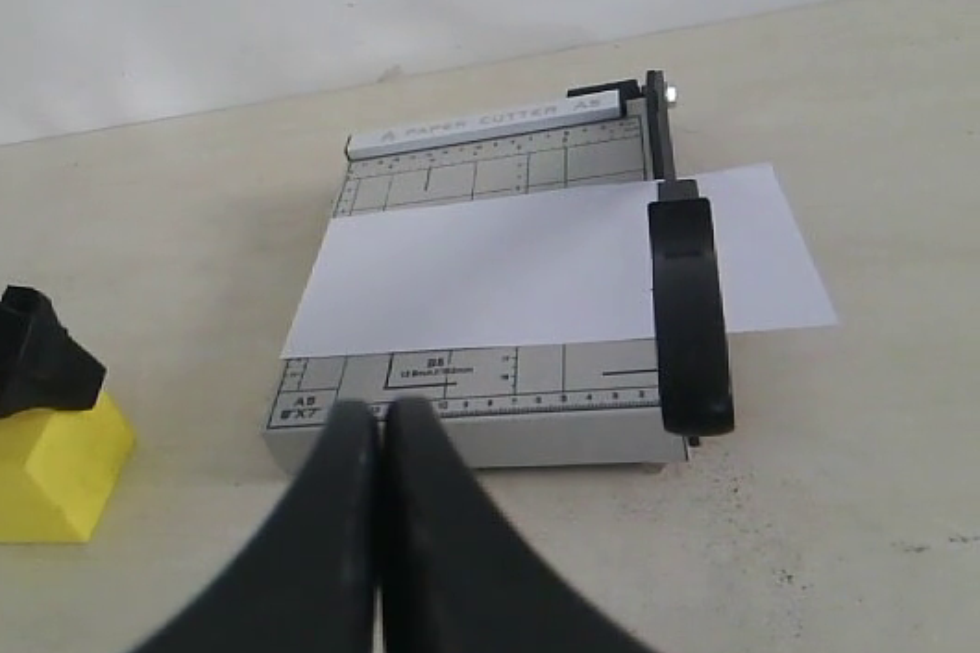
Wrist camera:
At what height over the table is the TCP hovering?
23.3cm

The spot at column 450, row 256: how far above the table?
3.8cm

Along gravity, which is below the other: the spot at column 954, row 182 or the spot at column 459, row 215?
the spot at column 954, row 182

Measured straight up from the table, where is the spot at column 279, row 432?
3.7cm

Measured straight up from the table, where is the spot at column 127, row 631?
0.0cm

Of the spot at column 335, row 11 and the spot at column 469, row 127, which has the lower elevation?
the spot at column 469, row 127

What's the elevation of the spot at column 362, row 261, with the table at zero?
3.8cm

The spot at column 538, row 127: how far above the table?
3.9cm

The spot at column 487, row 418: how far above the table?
3.7cm

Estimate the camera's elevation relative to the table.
32.7cm

